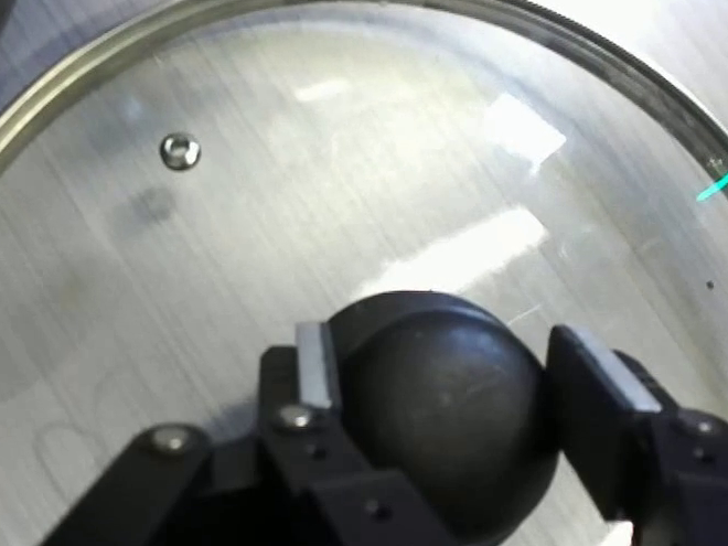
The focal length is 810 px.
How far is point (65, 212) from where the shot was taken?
0.20m

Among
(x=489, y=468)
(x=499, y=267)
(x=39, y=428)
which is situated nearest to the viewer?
(x=489, y=468)

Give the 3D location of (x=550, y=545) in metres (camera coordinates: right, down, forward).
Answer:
(0.049, 0.072, 0.218)

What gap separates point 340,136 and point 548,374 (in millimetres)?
92

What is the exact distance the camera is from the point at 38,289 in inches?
7.82

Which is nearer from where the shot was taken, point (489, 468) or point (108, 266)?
point (489, 468)

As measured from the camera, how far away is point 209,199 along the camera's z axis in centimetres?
21.4

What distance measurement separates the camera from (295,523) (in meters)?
0.11

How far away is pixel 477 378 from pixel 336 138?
0.10 metres

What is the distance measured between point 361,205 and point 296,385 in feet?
0.29

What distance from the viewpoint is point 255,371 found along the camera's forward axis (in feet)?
0.68

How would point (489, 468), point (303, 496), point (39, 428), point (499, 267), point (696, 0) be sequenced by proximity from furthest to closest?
point (696, 0) > point (499, 267) > point (39, 428) > point (489, 468) > point (303, 496)

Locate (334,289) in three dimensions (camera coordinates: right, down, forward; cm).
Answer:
(-0.8, 0.4, 21.5)

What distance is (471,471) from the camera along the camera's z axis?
0.15 m

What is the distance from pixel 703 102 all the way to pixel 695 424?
16.0 cm

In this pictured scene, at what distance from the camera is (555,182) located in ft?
0.78

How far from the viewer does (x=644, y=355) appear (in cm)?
23.2

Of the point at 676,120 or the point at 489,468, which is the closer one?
the point at 489,468

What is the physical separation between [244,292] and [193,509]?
0.348 ft

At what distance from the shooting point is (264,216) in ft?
0.71

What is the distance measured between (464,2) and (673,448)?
0.15 meters

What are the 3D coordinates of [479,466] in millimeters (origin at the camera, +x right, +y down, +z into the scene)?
(21, 36, 152)
